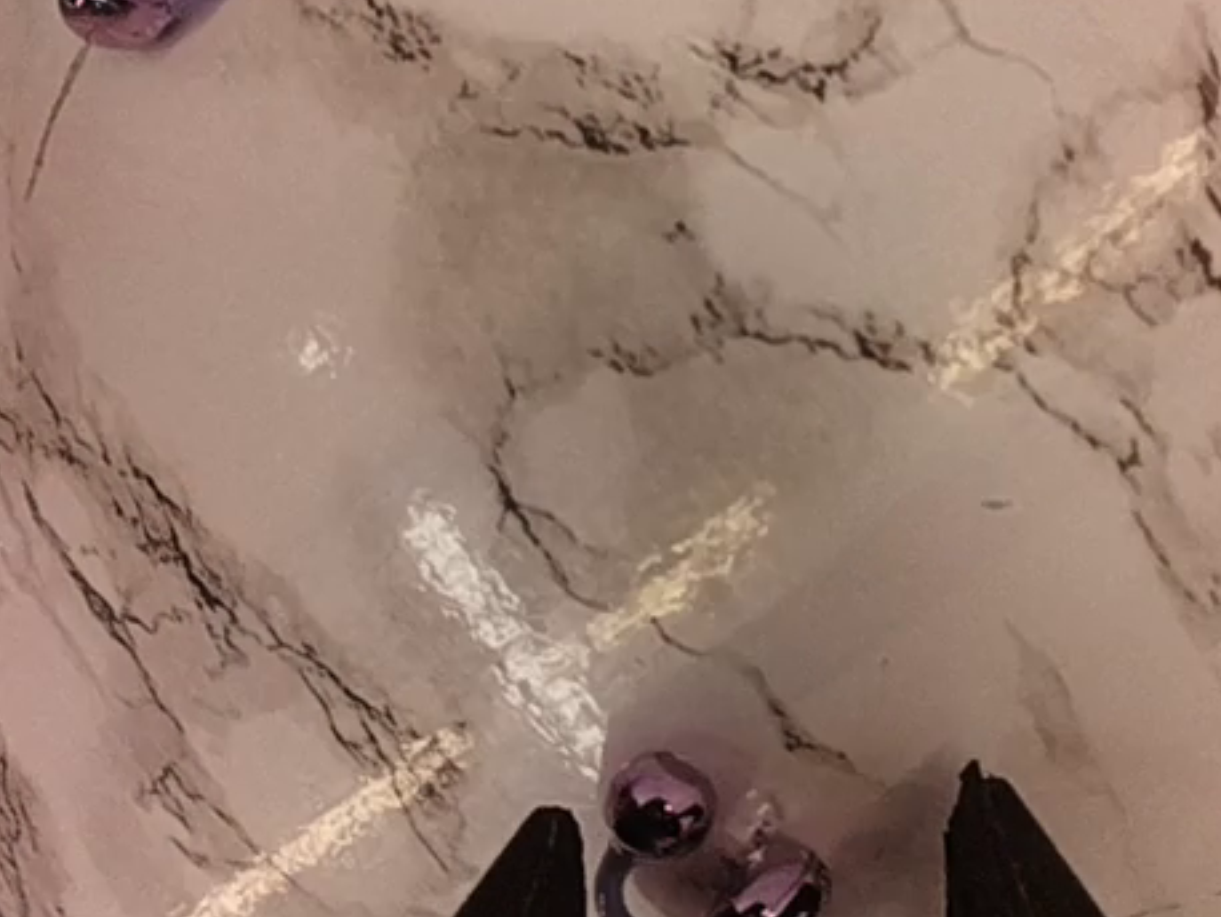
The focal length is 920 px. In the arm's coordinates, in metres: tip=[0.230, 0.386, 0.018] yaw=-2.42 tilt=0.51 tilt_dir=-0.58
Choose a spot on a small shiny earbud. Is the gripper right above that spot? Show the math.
Small shiny earbud: at (121, 3)
Spot straight below the gripper: (755, 816)
Error right in the image ≈ -0.087 m
Error up in the image ≈ 0.106 m
Image right, in the arm's axes = (cos(yaw), sin(yaw)) = (cos(-2.42), sin(-2.42)) = (-0.751, -0.661)
Image up, in the arm's axes = (-sin(yaw), cos(yaw)) = (0.661, -0.751)
Move = error right * image right + error up * image up = -0.087 * (-0.751, -0.661) + 0.106 * (0.661, -0.751) = (0.135, -0.022) m
Target = tip + move = (0.230, 0.386) + (0.135, -0.022) = (0.365, 0.364) m
Length of the move = sqrt(0.135^2 + (-0.022)^2) = 0.137 m
Lined up (within 0.02 m)? 0.137 >= 0.02, so no
